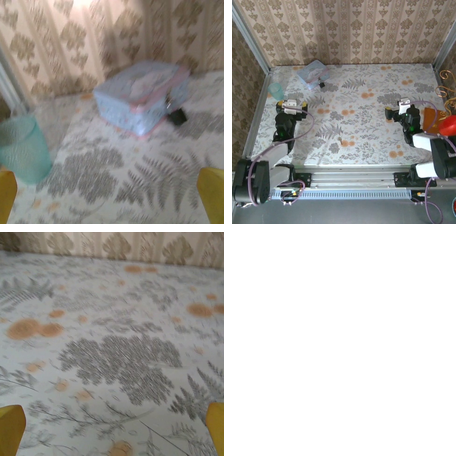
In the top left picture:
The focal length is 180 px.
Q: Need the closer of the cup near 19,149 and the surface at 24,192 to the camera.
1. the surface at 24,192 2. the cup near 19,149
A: 2
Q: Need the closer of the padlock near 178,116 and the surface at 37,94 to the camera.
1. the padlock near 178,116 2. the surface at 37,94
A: 1
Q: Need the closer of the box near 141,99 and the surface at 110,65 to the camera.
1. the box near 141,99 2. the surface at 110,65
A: 1
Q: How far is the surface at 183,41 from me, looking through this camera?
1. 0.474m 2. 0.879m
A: 1
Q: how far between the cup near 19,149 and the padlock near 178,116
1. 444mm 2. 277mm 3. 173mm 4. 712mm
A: 2
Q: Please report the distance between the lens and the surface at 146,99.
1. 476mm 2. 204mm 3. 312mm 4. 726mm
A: 3
